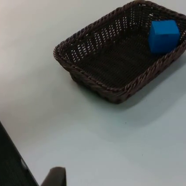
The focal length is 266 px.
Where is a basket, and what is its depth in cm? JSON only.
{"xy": [86, 83], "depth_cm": 48.7}
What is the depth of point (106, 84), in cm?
54.2
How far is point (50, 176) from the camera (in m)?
0.10
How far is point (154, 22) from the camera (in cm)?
58.2
